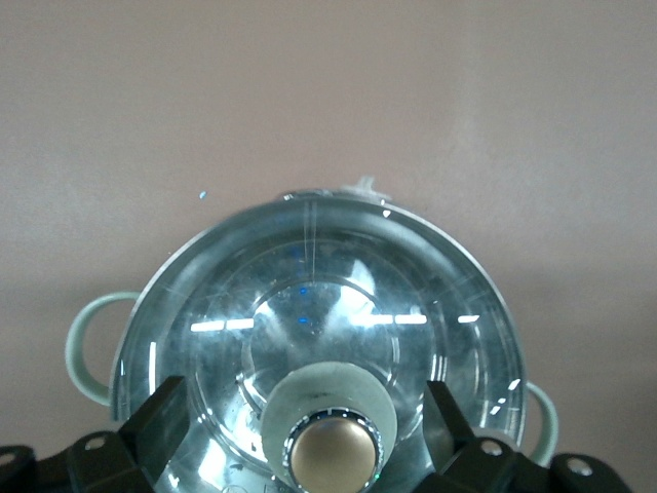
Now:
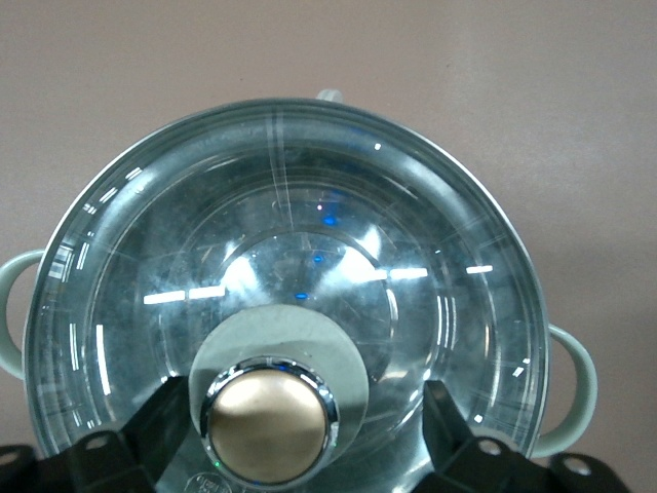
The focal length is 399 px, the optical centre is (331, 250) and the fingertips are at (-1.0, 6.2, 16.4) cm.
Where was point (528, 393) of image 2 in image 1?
[509, 424]
